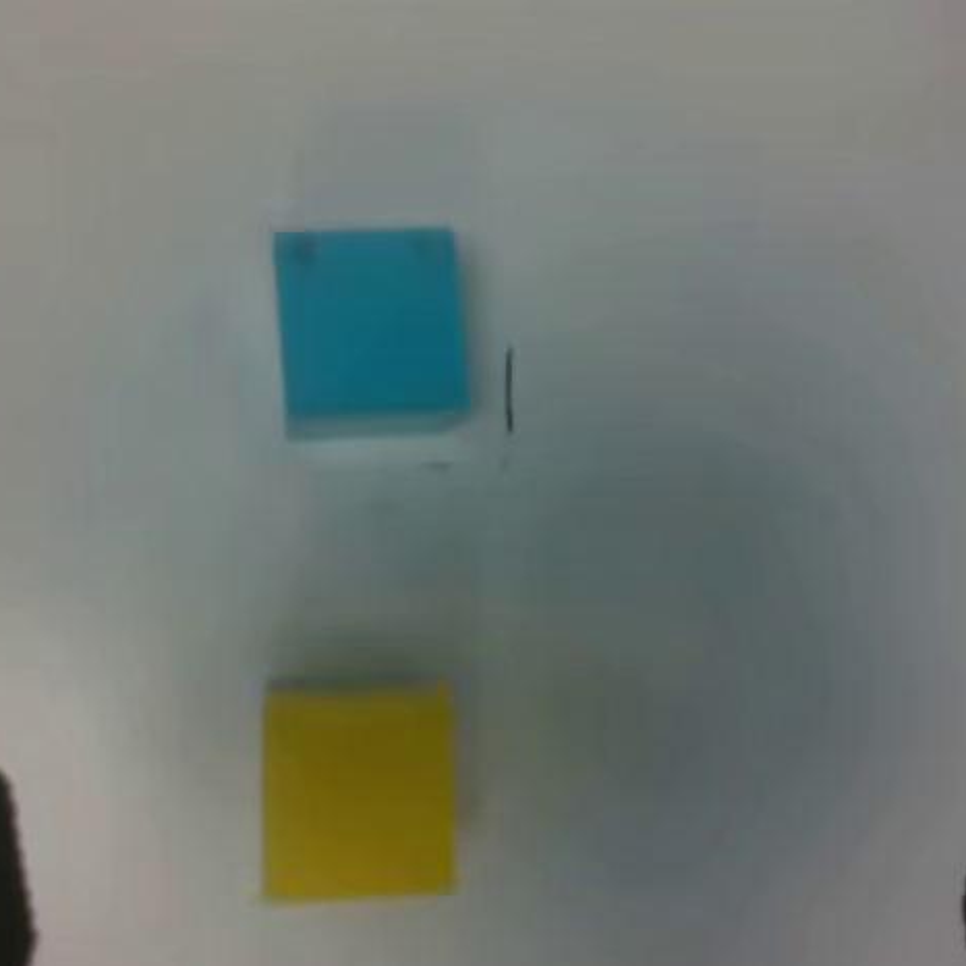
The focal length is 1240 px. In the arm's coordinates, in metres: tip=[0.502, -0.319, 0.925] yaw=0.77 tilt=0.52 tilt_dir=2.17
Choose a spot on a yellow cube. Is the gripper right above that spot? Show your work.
Yellow cube: at (357, 761)
Spot straight below the gripper: (390, 735)
Gap right in the picture ≈ -0.007 m
Gap up in the picture ≈ -0.006 m
Picture right, in the arm's axes = (cos(yaw), sin(yaw)) = (cos(0.77), sin(0.77)) = (0.718, 0.696)
Picture up, in the arm's axes = (-sin(yaw), cos(yaw)) = (-0.696, 0.718)
Move = gap right × picture right + gap up × picture up = -0.007 × (0.718, 0.696) + (-0.006) × (-0.696, 0.718) = (-0.001, -0.009) m
Target = tip + move = (0.502, -0.319) + (-0.001, -0.009) = (0.501, -0.328) m
Length of the move = √((-0.001)² + (-0.009)²) = 0.009 m
Lined up (within 0.02 m)? 0.009 < 0.02, so yes
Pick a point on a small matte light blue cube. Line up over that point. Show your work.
Small matte light blue cube: at (376, 357)
Spot straight below the gripper: (390, 735)
Gap right in the picture ≈ -0.003 m
Gap up in the picture ≈ 0.080 m
Picture right, in the arm's axes = (cos(yaw), sin(yaw)) = (cos(0.77), sin(0.77)) = (0.718, 0.696)
Picture up, in the arm's axes = (-sin(yaw), cos(yaw)) = (-0.696, 0.718)
Move = gap right × picture right + gap up × picture up = -0.003 × (0.718, 0.696) + 0.080 × (-0.696, 0.718) = (-0.058, 0.055) m
Target = tip + move = (0.502, -0.319) + (-0.058, 0.055) = (0.444, -0.264) m
Length of the move = √((-0.058)² + 0.055²) = 0.080 m
Lined up to begin with (within 0.02 m)? 0.080 ≥ 0.02, so no
